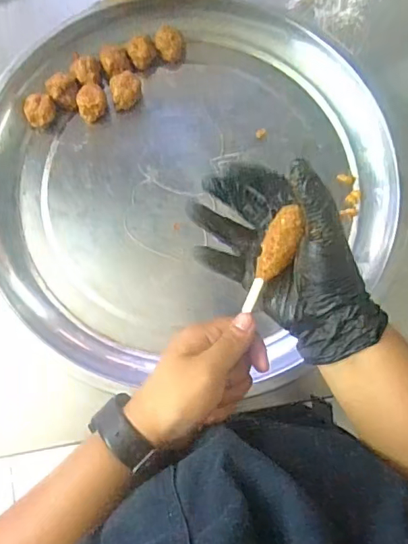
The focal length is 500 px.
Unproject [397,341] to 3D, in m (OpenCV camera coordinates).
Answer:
(0.142, 0.051, 0.368)

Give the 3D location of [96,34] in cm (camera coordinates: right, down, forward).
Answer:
(-13.2, -29.1, 60.9)

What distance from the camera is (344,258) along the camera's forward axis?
35.1 cm

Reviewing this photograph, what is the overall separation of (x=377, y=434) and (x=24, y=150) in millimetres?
482

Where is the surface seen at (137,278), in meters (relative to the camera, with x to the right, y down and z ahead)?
(-0.075, 0.007, 0.559)

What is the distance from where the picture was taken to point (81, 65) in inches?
23.15

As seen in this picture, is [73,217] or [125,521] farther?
[73,217]

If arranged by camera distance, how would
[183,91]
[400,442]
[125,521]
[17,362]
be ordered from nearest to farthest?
[125,521] → [400,442] → [183,91] → [17,362]

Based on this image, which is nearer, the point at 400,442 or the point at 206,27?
the point at 400,442

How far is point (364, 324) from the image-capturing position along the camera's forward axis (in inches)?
14.06

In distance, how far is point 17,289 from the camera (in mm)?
526

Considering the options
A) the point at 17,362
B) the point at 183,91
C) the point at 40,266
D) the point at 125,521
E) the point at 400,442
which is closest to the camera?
the point at 125,521

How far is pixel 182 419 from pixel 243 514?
0.093 m

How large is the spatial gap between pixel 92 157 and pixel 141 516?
0.422m

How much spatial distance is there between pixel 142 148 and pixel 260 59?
0.617ft

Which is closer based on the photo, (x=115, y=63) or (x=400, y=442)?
(x=400, y=442)

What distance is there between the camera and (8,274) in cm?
52.5

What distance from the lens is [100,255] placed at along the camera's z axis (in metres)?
0.562

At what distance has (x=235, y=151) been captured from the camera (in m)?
0.599

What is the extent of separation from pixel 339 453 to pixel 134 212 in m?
0.354

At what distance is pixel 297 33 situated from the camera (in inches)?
23.92

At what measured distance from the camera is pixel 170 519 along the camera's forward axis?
0.284 metres

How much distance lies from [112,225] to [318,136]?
0.269m
